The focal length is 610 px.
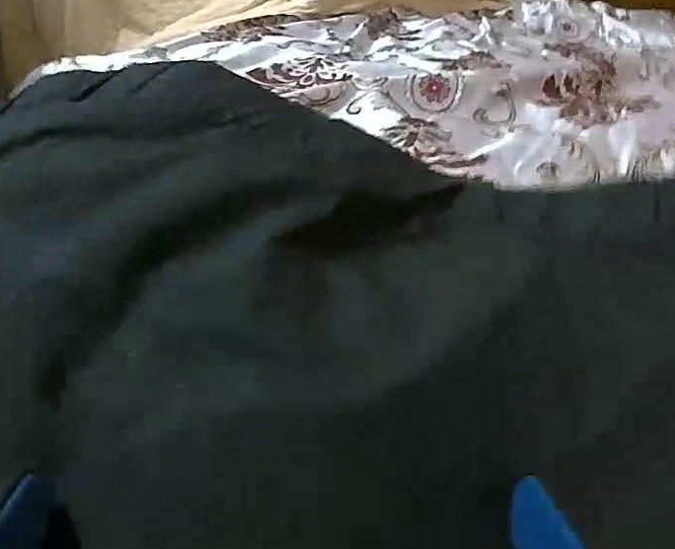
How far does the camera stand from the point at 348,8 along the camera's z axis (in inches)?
43.43

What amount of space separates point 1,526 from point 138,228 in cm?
10.2

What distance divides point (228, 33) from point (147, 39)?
0.723 ft

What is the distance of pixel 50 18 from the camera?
114.4cm

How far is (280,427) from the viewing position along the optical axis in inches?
4.99

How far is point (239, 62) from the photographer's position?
2.468ft

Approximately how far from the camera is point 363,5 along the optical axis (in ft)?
3.71

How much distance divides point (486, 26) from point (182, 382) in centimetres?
114.4

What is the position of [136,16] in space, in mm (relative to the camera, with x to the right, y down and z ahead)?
(-385, -519, 1089)

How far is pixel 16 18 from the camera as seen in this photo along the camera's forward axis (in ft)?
3.87

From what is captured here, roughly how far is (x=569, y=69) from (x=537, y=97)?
0.307 ft

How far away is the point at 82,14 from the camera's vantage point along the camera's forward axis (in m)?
1.11

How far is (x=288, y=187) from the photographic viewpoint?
19.2 centimetres

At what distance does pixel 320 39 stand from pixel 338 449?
868mm

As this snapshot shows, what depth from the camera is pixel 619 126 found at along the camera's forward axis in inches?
22.37

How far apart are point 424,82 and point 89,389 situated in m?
0.58

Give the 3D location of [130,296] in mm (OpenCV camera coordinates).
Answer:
(-55, 6, 157)

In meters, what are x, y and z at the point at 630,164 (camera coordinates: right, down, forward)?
(0.268, -0.102, 0.506)
